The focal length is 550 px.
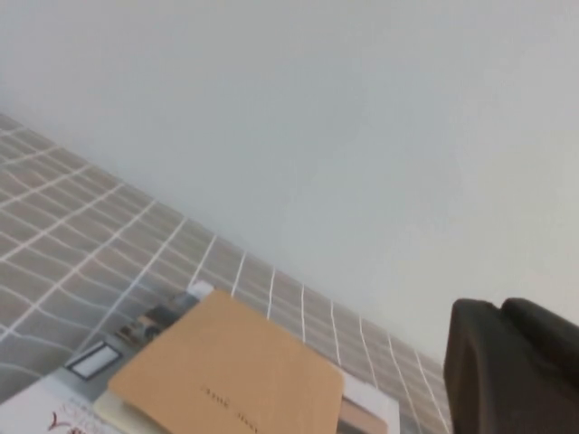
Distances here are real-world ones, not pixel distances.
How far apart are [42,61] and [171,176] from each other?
9.01 inches

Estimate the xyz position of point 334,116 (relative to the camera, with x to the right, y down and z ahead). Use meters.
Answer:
(0.068, -0.146, 0.739)

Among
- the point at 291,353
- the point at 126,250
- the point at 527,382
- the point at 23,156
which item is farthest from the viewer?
the point at 23,156

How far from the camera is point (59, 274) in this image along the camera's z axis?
48.2cm

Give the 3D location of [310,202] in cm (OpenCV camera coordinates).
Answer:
(3.8, -3.2, 77.5)

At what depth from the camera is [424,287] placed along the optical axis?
0.812 metres

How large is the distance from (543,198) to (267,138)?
38.6cm

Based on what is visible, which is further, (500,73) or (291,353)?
(500,73)

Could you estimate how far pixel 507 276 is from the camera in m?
0.797

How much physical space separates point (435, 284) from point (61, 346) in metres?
0.564

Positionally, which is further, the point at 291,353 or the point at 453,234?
the point at 453,234

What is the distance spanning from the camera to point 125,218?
2.203 ft

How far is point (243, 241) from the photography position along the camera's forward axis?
797 millimetres

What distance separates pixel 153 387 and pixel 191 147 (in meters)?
0.491

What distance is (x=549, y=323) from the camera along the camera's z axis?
0.334ft

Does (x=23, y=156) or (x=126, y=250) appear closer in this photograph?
(x=126, y=250)

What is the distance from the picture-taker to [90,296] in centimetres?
47.5

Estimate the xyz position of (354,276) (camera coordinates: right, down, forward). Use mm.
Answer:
(103, 77, 805)

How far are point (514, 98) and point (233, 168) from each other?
0.382 meters

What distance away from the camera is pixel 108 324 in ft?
1.472

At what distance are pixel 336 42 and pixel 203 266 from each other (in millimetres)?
333

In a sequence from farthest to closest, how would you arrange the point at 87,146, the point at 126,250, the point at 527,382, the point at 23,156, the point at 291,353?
the point at 87,146, the point at 23,156, the point at 126,250, the point at 291,353, the point at 527,382

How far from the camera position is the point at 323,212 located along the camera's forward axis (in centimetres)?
77.9
